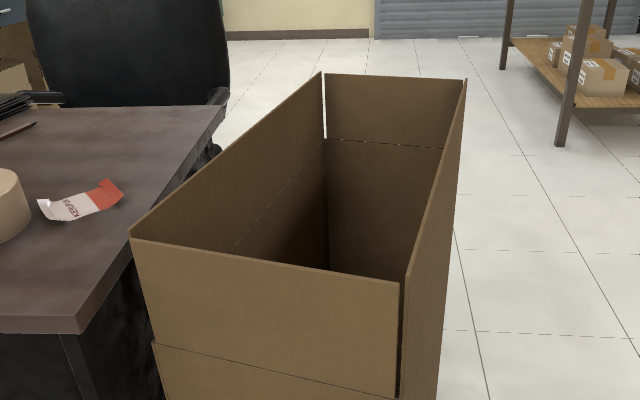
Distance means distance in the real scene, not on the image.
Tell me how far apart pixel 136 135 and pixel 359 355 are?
51.9cm

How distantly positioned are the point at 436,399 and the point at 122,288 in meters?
0.915

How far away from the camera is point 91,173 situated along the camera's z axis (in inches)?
26.05

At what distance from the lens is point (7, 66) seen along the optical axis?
97.63 inches

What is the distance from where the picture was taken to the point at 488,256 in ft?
5.629

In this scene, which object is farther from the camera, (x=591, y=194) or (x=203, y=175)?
(x=591, y=194)

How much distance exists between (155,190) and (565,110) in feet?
7.412

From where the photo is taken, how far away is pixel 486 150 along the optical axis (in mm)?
2476

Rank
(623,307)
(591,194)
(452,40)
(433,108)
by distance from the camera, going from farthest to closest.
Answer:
1. (452,40)
2. (591,194)
3. (623,307)
4. (433,108)

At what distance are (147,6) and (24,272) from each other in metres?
1.000

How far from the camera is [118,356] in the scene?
21.16 inches

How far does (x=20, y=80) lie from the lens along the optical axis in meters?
2.441

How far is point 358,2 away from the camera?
4.730 m

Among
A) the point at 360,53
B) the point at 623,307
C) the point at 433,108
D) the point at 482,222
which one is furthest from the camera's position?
the point at 360,53

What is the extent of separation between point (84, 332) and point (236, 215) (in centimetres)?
23.8

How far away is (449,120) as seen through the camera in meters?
0.878

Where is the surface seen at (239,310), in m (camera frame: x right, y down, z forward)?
(-0.071, 0.097, 0.450)

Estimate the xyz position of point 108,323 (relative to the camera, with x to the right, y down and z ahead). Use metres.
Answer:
(-0.214, 0.125, 0.516)

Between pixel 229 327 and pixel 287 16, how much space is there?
4782mm

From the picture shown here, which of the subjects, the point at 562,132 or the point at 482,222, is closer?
the point at 482,222

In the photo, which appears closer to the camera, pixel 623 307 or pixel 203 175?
pixel 203 175

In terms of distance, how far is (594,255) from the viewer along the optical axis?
1.697 m

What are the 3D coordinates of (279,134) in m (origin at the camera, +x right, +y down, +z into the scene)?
(-0.060, -0.097, 0.758)
